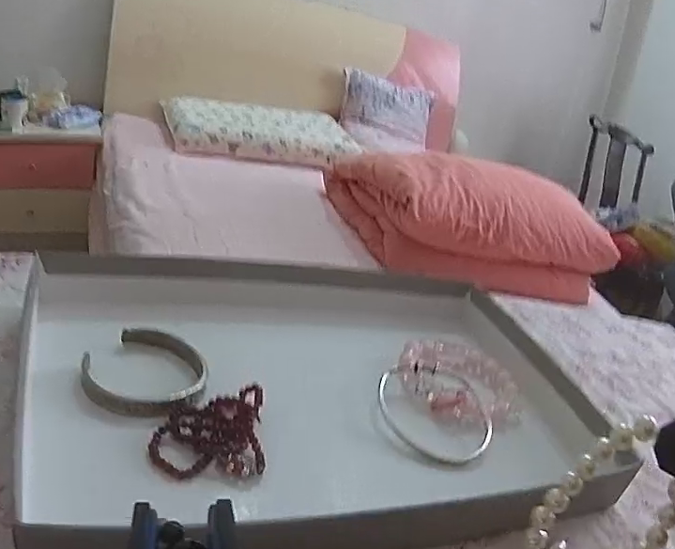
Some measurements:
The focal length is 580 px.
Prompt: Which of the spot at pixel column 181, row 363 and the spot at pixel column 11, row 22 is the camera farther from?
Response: the spot at pixel column 11, row 22

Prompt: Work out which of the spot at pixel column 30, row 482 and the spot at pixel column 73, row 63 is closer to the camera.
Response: the spot at pixel column 30, row 482

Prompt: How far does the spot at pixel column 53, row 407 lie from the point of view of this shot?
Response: around 0.24 m

